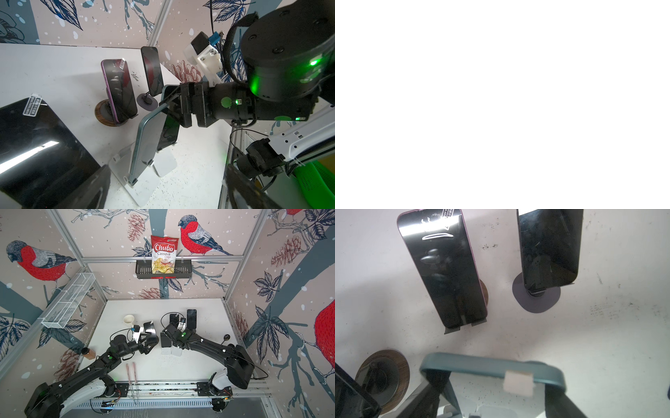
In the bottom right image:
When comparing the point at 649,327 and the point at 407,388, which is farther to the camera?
the point at 649,327

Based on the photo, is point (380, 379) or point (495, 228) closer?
point (380, 379)

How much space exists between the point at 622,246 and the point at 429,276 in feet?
1.16

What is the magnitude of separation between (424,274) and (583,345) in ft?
0.85

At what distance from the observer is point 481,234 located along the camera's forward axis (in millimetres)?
285

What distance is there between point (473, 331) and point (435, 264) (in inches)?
4.82

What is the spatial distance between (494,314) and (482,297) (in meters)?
0.06

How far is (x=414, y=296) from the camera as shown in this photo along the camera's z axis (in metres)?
0.25

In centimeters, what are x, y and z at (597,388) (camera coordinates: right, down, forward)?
(14.3, 10.5, 22.1)

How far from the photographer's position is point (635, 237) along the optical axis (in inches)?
11.05

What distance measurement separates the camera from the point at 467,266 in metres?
0.17

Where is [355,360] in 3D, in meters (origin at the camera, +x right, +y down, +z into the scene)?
(-0.266, 0.079, 0.227)

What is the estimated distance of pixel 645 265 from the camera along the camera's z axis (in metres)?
0.27

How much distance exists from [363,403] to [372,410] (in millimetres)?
13

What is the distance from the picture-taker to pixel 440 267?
16.2cm

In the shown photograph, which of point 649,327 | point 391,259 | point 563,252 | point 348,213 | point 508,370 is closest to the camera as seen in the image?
point 508,370

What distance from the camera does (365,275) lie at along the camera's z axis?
0.868ft

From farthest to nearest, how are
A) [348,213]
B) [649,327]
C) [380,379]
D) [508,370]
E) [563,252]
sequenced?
1. [348,213]
2. [649,327]
3. [380,379]
4. [563,252]
5. [508,370]

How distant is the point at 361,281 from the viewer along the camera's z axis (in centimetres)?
26.2

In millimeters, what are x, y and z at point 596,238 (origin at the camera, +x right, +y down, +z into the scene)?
(185, -142, 281)

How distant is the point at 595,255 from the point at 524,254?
0.621ft

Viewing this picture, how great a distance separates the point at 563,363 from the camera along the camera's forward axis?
0.23m

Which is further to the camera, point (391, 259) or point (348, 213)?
point (348, 213)
